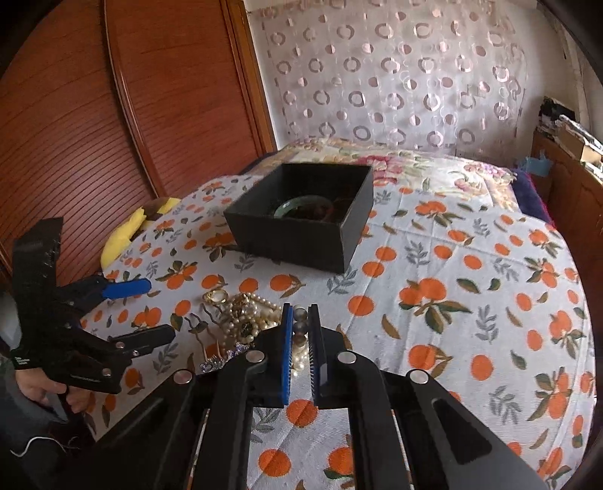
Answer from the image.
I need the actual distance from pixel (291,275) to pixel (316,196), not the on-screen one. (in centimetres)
11.0 centimetres
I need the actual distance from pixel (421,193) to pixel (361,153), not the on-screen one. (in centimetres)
99.8 centimetres
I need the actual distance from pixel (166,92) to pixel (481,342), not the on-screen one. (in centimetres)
116.3 centimetres
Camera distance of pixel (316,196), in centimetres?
27.9 centimetres
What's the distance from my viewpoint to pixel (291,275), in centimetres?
22.5 centimetres
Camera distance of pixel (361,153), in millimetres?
1157 millimetres
